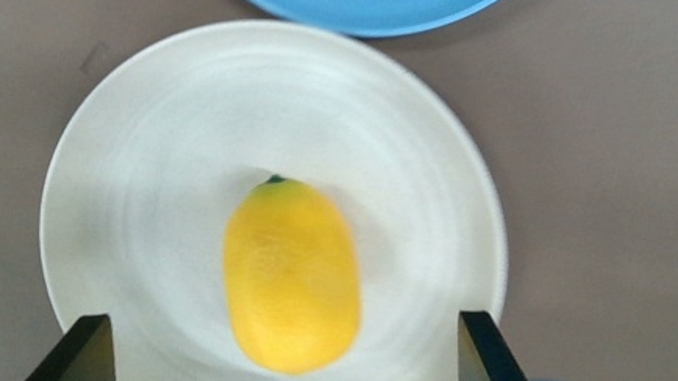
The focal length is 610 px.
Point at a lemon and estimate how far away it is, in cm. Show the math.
Location: (291, 275)
Edge pixels: (285, 179), (298, 374)
Span in the image = sqrt((298 - 285)^2 + (374 - 179)^2) = 195 px
Actual span: about 8.3 cm
Distance from the camera = focal length * actual span / span in the image = 610 * 8.3 / 195 = 26.0 cm
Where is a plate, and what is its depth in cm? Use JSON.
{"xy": [135, 181], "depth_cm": 31.1}
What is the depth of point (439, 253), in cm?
29.3
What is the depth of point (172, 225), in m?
0.316
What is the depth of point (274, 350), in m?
0.254
